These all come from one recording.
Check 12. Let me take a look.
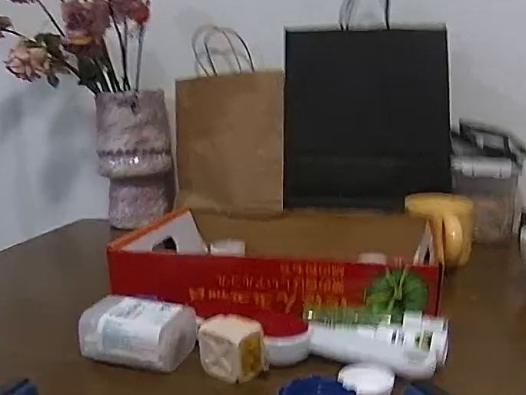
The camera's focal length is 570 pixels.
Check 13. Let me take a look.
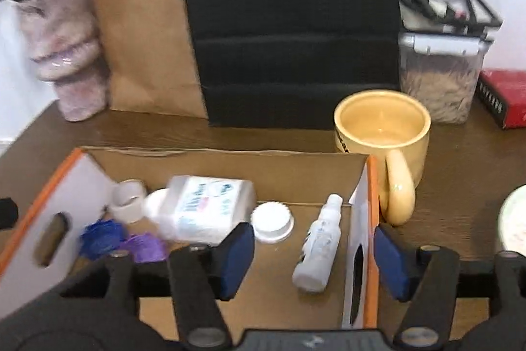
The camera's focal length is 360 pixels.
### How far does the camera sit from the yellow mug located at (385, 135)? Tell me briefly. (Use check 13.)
Looks like 394 millimetres.

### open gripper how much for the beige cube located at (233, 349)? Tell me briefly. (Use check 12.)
I'd say 54 millimetres.

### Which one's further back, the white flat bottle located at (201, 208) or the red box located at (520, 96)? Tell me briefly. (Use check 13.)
I think the red box.

